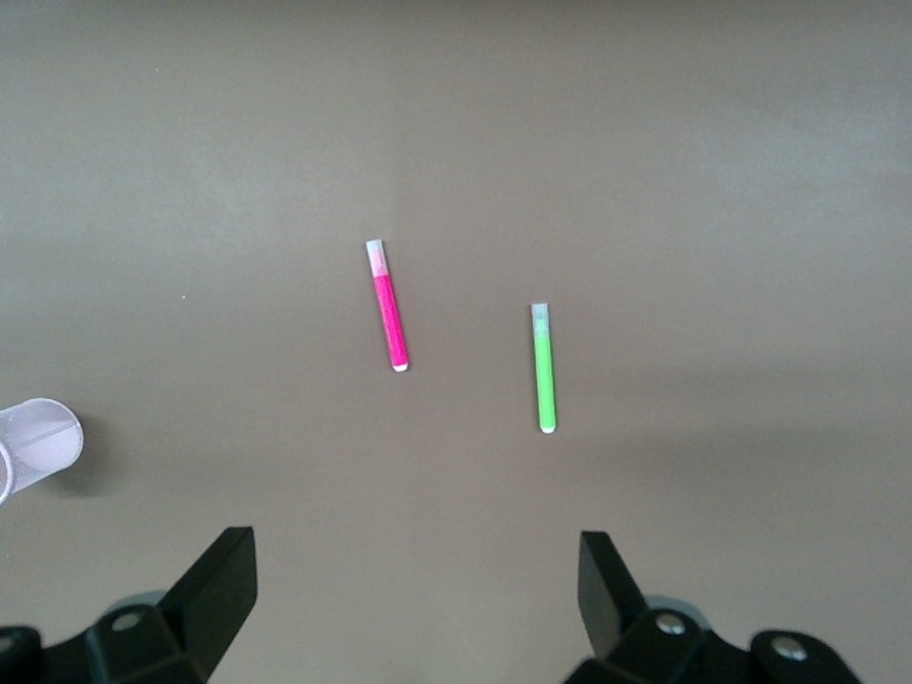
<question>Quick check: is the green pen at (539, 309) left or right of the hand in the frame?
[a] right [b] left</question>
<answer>a</answer>
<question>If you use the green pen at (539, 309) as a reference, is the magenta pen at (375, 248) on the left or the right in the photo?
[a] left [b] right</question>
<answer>a</answer>
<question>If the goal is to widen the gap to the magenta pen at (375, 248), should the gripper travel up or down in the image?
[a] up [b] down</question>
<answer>b</answer>
